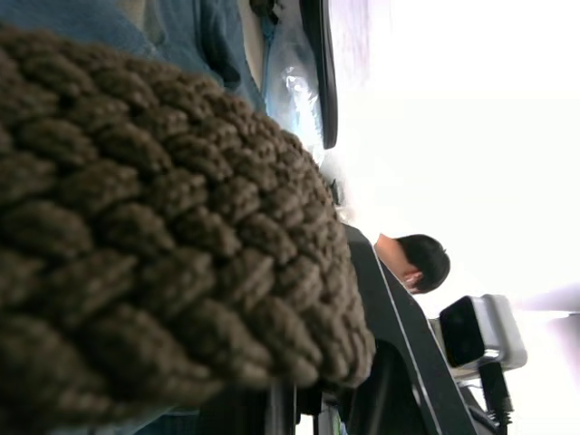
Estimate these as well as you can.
<question>depth from camera for pixel (236, 15)
Use a full sentence.</question>
<answer>Pixel (236, 15) appears at a camera distance of 422 millimetres.</answer>
<question>What's the camera's distance to pixel (287, 345)? Use a full sentence.</question>
<answer>Pixel (287, 345) lies at roughly 53 millimetres from the camera.</answer>
<question>Depth estimate for the braid at pixel (163, 236), please. Use a full sentence.</question>
<answer>The photo places the braid at pixel (163, 236) at a depth of 53 millimetres.</answer>
<question>pixel (410, 352) or pixel (321, 67) nearer to camera
Use a full sentence.</question>
<answer>Of pixel (410, 352) and pixel (321, 67), the lower depth value goes to pixel (410, 352).</answer>
<question>Let me know the depth of pixel (348, 392). Use a full sentence.</question>
<answer>The depth at pixel (348, 392) is 63 millimetres.</answer>
